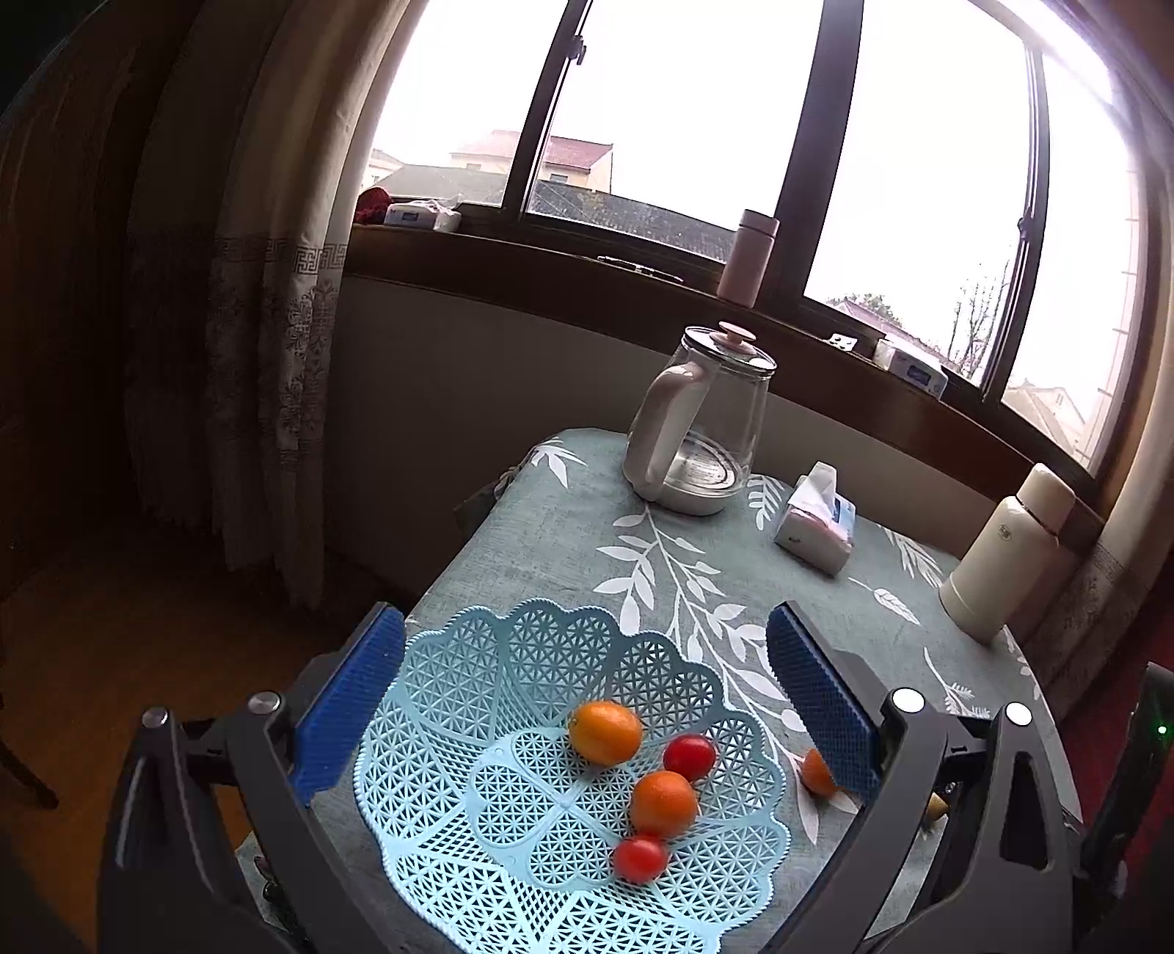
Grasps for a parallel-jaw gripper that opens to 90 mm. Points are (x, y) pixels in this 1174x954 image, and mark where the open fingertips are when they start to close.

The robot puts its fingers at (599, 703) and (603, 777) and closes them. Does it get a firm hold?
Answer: Yes

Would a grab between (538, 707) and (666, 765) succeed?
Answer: Yes

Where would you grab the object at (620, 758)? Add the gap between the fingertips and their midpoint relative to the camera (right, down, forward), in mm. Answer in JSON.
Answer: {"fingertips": [[556, 710], [648, 766]], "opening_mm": 64, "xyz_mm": [11, 149, 232]}

